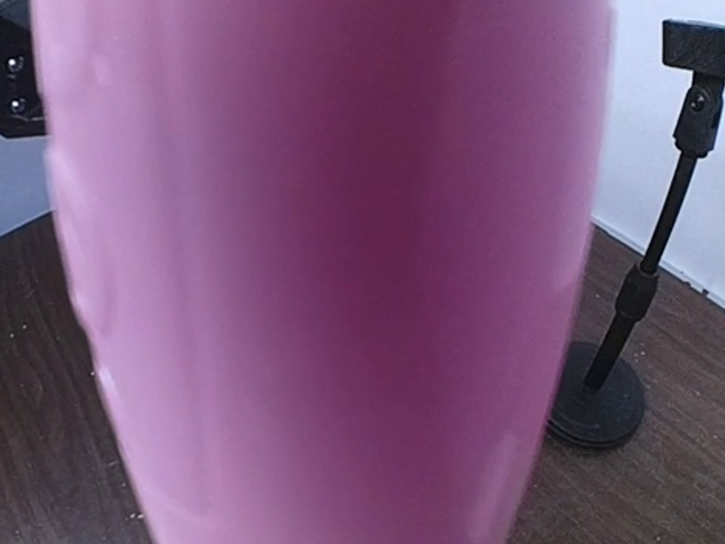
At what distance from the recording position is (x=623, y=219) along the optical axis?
1.999 ft

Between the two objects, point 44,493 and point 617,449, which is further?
point 617,449

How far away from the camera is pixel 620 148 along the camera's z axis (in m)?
0.57

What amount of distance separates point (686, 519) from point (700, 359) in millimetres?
178

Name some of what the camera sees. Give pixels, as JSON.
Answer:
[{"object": "pink microphone", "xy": [315, 266]}]

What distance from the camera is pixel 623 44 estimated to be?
0.51 meters

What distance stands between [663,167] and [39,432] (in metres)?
0.70

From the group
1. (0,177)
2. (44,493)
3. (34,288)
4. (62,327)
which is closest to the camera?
(44,493)

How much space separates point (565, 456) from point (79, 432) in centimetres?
40.3

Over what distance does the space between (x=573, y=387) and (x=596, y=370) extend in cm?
2.8

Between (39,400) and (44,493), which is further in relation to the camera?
(39,400)

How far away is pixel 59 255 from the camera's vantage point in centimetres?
56.1

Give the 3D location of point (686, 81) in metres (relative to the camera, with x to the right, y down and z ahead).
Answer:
(0.350, -0.202, 0.468)

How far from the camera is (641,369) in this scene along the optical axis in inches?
17.54

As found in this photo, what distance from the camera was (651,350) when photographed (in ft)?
1.52

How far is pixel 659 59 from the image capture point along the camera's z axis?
1.576 ft

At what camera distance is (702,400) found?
416mm

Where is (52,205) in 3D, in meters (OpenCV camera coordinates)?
(-0.454, -0.099, 0.678)
